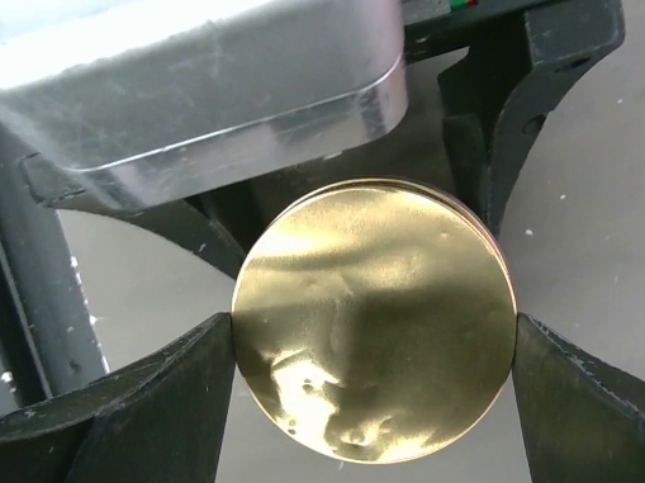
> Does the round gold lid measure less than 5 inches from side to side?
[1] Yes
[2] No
1
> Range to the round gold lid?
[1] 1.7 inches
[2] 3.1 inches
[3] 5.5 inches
3
